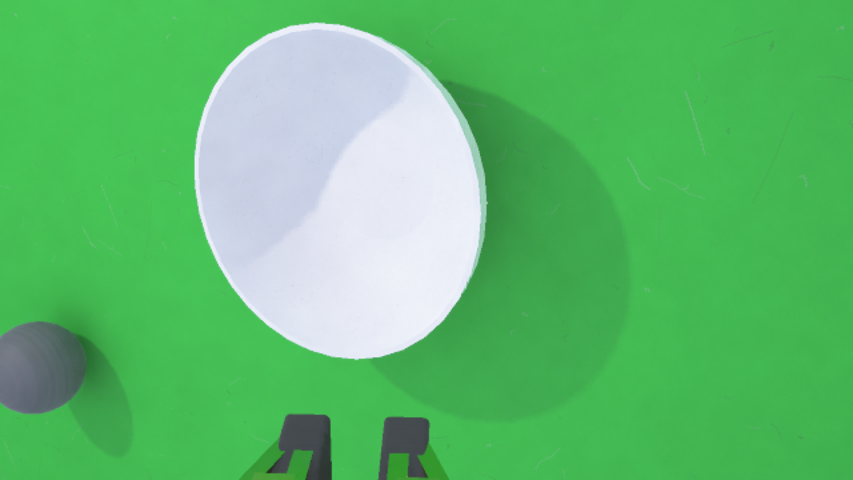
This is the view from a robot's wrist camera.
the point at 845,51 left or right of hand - right
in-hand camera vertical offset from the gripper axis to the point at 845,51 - 3.4 centimetres up
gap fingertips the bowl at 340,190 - 33.7 centimetres
